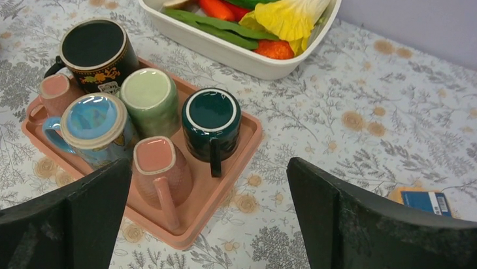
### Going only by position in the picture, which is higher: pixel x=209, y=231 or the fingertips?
the fingertips

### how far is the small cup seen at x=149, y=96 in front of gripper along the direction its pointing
21.0 cm

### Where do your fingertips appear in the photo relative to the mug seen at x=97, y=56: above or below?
below

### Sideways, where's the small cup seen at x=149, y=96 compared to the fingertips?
8.6 cm left

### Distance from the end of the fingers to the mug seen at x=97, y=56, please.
32.8 cm

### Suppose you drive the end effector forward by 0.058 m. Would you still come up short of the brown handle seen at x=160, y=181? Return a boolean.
true

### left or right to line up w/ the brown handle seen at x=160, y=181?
left

